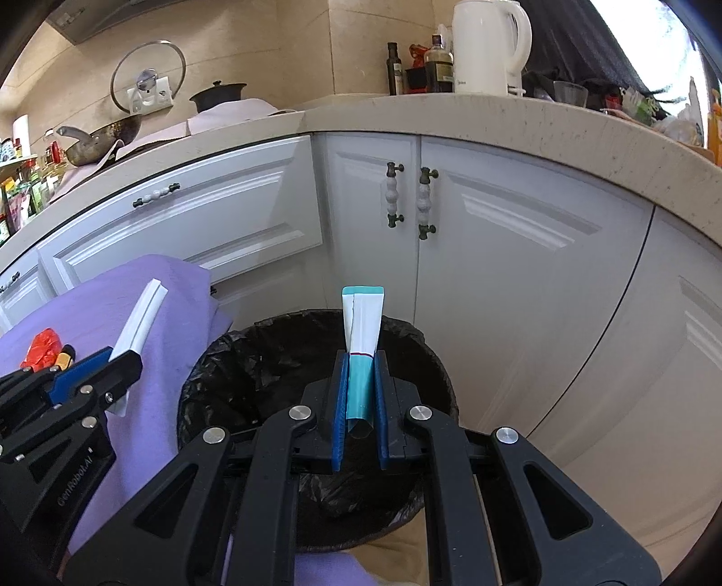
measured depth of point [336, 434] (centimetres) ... 7.3
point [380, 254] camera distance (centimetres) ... 59.7
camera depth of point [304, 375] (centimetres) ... 35.3
